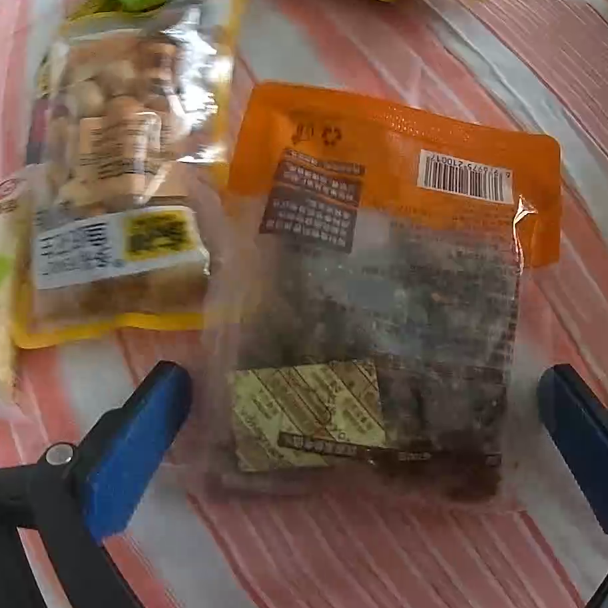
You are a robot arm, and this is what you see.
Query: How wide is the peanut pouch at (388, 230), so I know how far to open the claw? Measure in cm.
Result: 8.8 centimetres.
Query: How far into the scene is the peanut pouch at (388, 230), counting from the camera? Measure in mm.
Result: 118 millimetres.
